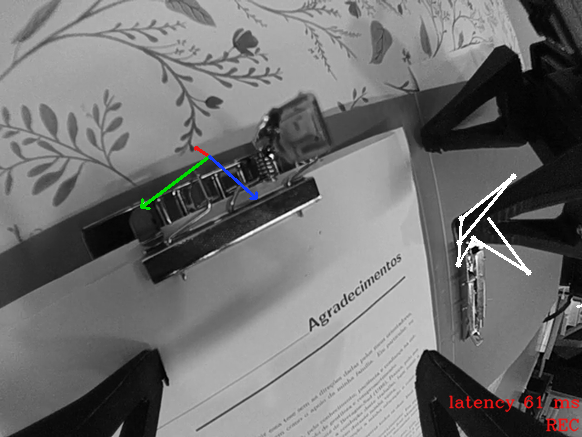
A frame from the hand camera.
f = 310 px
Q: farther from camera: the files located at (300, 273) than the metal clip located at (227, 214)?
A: Yes
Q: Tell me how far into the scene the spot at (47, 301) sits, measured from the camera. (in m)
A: ~0.074 metres
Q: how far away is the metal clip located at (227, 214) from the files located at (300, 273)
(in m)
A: ~0.041 metres
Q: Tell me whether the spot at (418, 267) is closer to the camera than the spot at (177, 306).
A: No
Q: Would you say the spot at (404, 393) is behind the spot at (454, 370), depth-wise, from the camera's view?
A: Yes
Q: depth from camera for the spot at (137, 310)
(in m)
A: ~0.090 metres
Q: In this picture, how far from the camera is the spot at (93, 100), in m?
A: ~0.082 metres
